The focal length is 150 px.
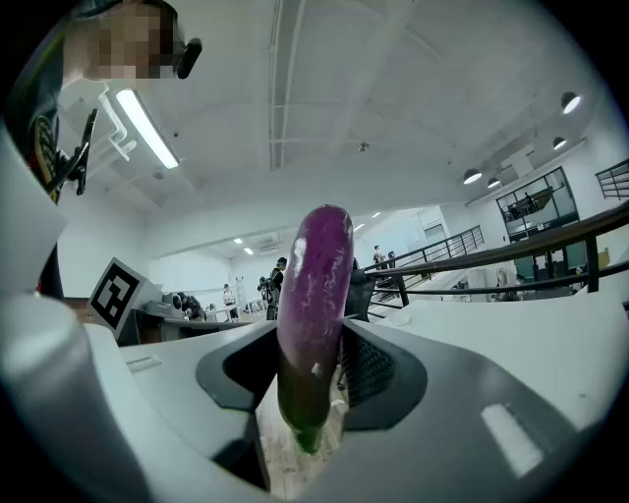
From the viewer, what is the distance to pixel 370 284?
1628 millimetres

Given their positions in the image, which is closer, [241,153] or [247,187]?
[241,153]

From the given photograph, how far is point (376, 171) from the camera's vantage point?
129.37 inches

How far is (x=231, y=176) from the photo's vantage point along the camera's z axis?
2.70 meters

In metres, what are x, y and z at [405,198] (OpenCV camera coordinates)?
(2.415, -1.326, 3.468)

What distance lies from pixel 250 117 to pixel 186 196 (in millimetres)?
2092

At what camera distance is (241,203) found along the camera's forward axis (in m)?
2.65

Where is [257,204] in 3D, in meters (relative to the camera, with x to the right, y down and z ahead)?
(-1.087, -0.854, 2.709)

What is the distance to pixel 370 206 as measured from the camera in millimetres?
3199

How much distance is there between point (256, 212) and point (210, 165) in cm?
131.3

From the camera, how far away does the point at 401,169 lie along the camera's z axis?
3.45m

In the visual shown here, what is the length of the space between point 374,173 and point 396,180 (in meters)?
0.69

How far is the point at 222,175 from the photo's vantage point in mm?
2606

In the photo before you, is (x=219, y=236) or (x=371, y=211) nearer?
(x=219, y=236)

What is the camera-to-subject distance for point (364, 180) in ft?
10.52

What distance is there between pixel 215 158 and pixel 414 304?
11.516 ft

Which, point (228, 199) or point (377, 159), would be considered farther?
point (377, 159)

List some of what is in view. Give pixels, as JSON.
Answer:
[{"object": "eggplant", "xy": [315, 295]}]
